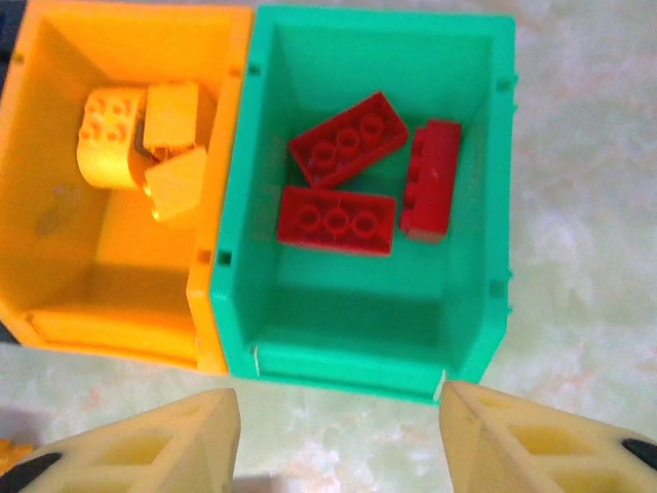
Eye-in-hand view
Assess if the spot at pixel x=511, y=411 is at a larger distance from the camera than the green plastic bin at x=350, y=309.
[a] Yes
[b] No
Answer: [b]
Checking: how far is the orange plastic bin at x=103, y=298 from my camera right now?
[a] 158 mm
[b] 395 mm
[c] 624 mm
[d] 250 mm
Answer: [d]
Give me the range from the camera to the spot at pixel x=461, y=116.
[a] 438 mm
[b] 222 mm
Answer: [b]
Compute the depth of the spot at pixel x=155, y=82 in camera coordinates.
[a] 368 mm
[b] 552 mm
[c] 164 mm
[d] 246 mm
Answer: [d]
